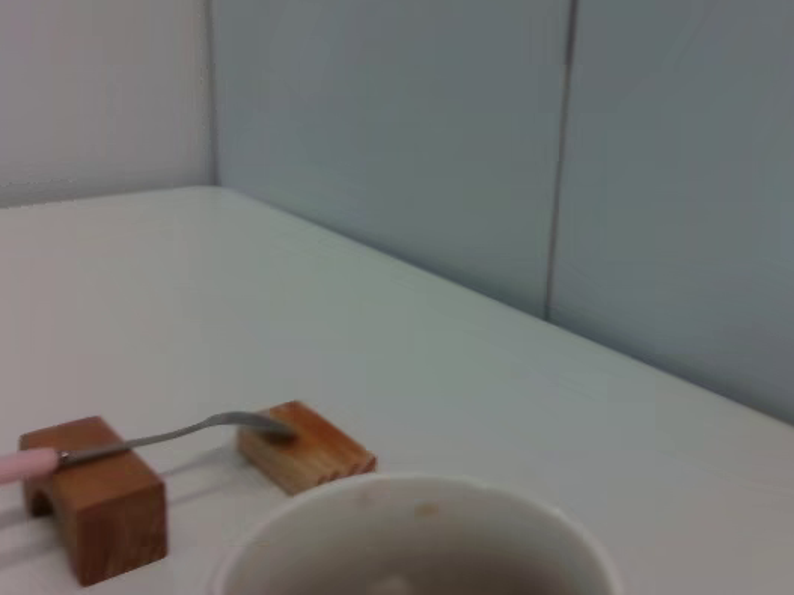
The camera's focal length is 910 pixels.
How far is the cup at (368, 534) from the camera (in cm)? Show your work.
True size ~ 7.1 cm
Edge pixels: (246, 534), (589, 534)
Size in the image = 589 - 246 = 343 px
Distance from the camera = focal length * true size / size in the image = 910 * 7.1 / 343 = 18.8 cm
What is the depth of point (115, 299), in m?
0.54
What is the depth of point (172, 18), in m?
0.77
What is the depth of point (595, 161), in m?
0.51
